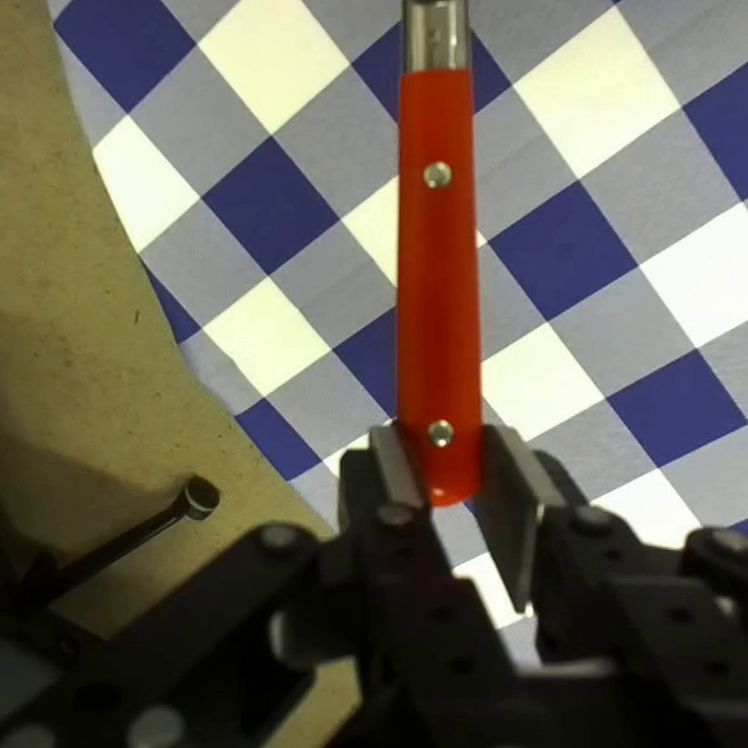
In real life, the handle is about ninety millimetres long.
The real width of the handle is roughly sixteen millimetres.
